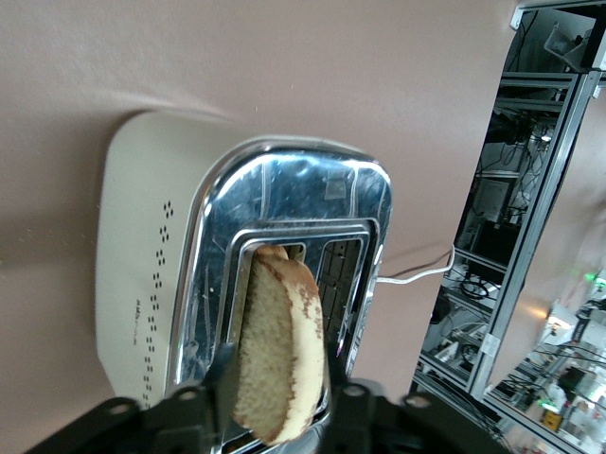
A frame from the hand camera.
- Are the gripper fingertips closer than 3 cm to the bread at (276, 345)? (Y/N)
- Y
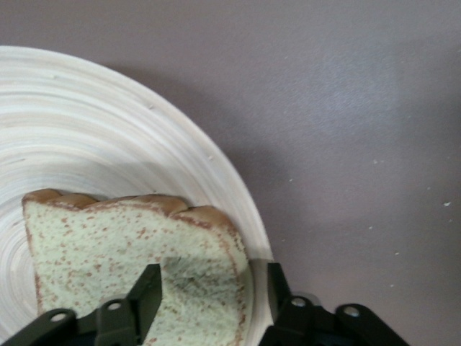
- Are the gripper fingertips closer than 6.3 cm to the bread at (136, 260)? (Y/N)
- Y
